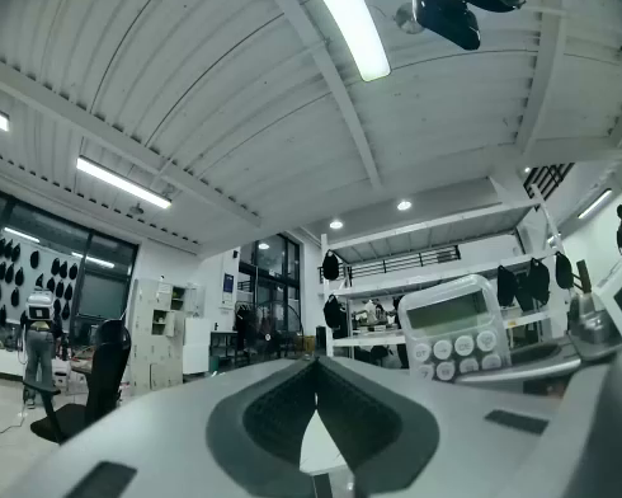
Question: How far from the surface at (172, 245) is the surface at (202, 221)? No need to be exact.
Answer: about 1.0 metres

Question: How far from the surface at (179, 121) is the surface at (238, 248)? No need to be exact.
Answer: about 3.7 metres

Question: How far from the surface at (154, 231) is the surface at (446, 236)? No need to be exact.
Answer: about 4.5 metres

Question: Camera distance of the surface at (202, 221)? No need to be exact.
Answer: about 3.1 metres

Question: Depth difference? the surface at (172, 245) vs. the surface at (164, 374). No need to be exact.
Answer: about 1.1 metres

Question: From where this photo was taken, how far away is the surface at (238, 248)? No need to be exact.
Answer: about 4.9 metres

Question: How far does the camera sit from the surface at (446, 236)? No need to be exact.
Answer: about 1.6 metres

